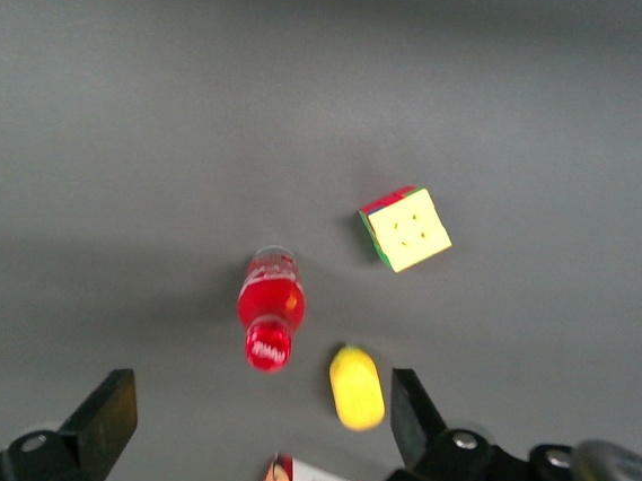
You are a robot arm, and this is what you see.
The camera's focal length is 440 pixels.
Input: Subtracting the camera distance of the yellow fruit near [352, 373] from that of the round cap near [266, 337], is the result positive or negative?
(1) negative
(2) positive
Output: 1
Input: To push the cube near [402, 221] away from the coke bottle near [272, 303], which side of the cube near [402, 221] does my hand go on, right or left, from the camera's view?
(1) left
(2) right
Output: 1
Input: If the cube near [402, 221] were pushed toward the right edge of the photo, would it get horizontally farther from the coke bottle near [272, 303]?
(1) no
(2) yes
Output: 2
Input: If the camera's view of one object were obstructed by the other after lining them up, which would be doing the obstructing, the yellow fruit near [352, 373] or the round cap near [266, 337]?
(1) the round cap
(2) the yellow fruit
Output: 1
